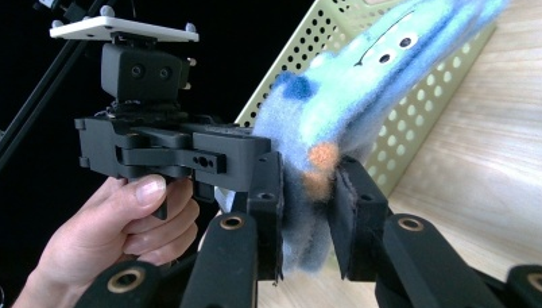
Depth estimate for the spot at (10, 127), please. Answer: Looks like 79.0 centimeters.
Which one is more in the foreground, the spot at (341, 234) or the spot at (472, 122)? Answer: It looks like the spot at (341, 234) is nearer.
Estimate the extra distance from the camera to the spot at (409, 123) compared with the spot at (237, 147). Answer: Around 13.6 centimeters, I think.
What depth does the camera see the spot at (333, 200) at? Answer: The camera is 9.3 centimeters from the spot at (333, 200).
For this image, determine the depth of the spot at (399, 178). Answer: 25.8 centimeters, roughly.
